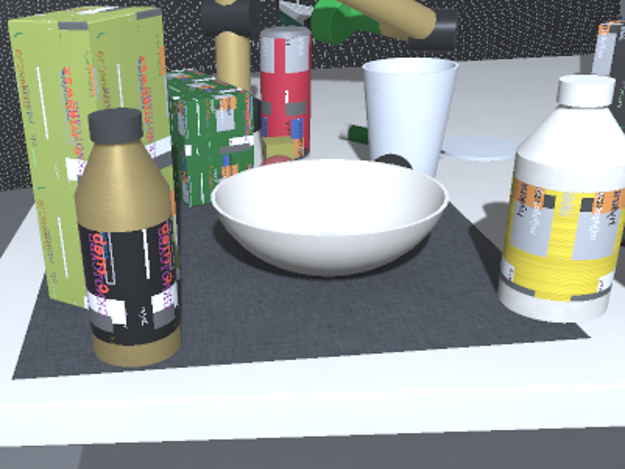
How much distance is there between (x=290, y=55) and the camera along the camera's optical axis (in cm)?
80.6

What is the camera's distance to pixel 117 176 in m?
0.418

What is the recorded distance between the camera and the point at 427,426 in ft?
1.471

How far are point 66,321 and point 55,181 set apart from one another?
0.312ft

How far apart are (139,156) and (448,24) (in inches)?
27.93

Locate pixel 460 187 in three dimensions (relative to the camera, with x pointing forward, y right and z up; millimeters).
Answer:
(766, 137, 43)

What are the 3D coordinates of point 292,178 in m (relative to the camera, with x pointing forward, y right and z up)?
(0.670, -0.018, 0.048)

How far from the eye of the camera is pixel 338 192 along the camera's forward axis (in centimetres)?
67.1

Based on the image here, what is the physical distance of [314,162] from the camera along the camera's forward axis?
0.674 meters

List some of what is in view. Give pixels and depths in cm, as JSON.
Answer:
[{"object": "box", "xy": [208, 133], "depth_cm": 70.3}, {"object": "bottle", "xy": [127, 245], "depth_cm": 42.6}]

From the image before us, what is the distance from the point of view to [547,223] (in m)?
0.498

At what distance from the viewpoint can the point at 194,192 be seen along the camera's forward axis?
0.715m

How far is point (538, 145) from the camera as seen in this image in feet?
1.630

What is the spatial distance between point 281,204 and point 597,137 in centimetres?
26.0

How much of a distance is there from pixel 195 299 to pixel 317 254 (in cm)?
9.1
